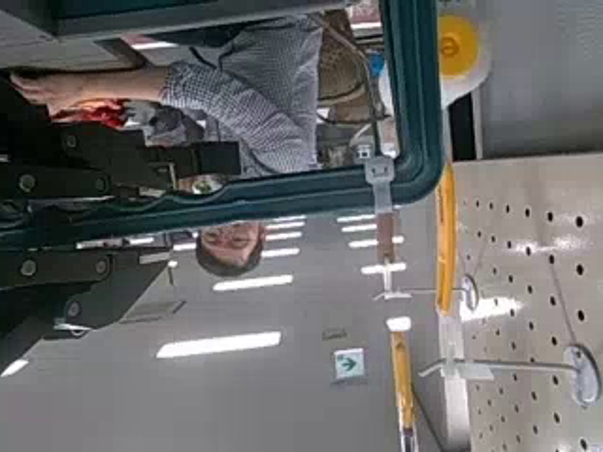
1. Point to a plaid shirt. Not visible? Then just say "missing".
(253,95)
